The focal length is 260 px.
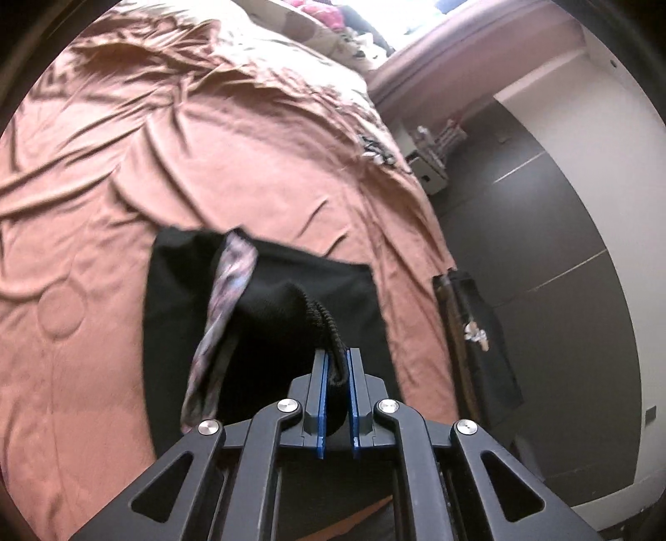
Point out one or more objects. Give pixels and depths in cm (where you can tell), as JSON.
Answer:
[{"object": "dark bag", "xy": [478, 333], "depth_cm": 51.2}, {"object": "brown bedspread", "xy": [249, 145], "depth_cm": 37.0}, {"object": "black knit garment", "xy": [271, 300]}]

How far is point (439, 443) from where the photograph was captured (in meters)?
0.063

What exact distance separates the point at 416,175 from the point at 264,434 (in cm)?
161.3

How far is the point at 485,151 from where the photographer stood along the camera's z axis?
1.324 meters

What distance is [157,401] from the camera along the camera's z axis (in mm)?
156

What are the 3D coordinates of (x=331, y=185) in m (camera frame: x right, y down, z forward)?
(-0.007, -0.200, 0.472)

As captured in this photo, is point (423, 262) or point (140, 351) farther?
point (423, 262)

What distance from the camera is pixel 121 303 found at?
171 mm

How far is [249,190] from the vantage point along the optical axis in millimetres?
331

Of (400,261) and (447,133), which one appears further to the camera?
(447,133)

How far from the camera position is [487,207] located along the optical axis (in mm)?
1335

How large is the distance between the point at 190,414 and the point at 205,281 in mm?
119

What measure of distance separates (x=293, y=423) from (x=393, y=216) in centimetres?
57.9

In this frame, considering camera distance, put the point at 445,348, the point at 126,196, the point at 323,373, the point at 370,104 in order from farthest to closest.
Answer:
the point at 370,104 → the point at 445,348 → the point at 126,196 → the point at 323,373

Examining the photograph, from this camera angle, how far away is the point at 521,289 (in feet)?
3.817

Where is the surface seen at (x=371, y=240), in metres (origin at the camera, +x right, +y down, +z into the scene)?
(0.070, -0.088, 0.473)

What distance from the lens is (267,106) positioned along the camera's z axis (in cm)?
41.7

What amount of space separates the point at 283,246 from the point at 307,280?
51 millimetres
